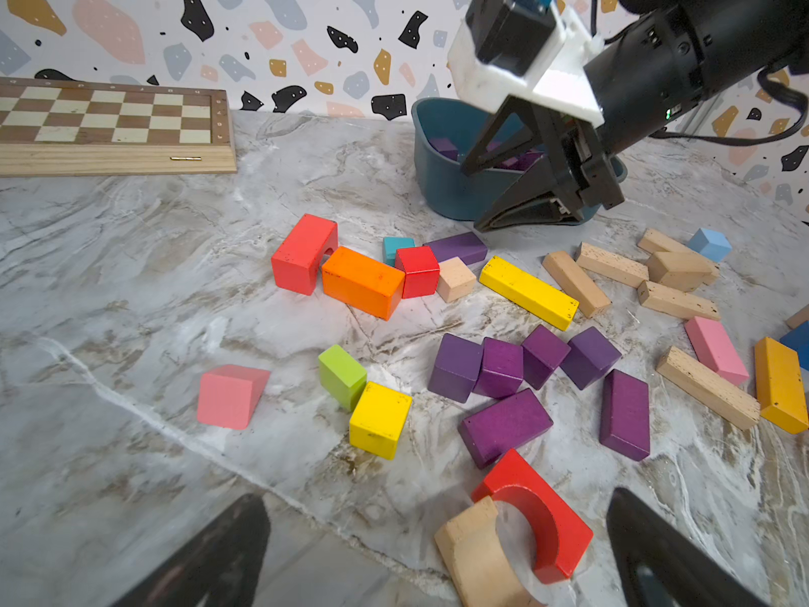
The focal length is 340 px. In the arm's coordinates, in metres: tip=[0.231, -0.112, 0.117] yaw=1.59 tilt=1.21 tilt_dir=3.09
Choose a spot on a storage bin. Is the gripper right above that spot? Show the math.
Storage bin: pixel (441, 179)
Where the gripper would land: (395, 571)
Gap right in the picture ≈ 0.016 m
Gap up in the picture ≈ 0.301 m
Picture right, in the arm's axes = (cos(yaw), sin(yaw)) = (cos(1.59), sin(1.59)) = (-0.019, 1.000)
Picture up, in the arm's axes = (-sin(yaw), cos(yaw)) = (-1.000, -0.019)
Move = gap right × picture right + gap up × picture up = 0.016 × (-0.019, 1.000) + 0.301 × (-1.000, -0.019) = (-0.301, 0.010) m
New position = tip + move = (0.231, -0.112) + (-0.301, 0.010) = (-0.070, -0.102) m
Length of the move = √((-0.301)² + 0.010²) = 0.301 m
Lined up (within 0.02 m)? 0.301 ≥ 0.02, so no
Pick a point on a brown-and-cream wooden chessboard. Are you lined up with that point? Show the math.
Brown-and-cream wooden chessboard: pixel (88, 121)
Where the gripper would land: (395, 571)
Gap right in the picture ≈ -0.312 m
Gap up in the picture ≈ 0.308 m
Picture right, in the arm's axes = (cos(yaw), sin(yaw)) = (cos(1.59), sin(1.59)) = (-0.019, 1.000)
Picture up, in the arm's axes = (-sin(yaw), cos(yaw)) = (-1.000, -0.019)
Move = gap right × picture right + gap up × picture up = -0.312 × (-0.019, 1.000) + 0.308 × (-1.000, -0.019) = (-0.302, -0.318) m
New position = tip + move = (0.231, -0.112) + (-0.302, -0.318) = (-0.071, -0.430) m
Length of the move = √((-0.302)² + (-0.318)²) = 0.439 m
Lined up (within 0.02 m)? 0.439 ≥ 0.02, so no
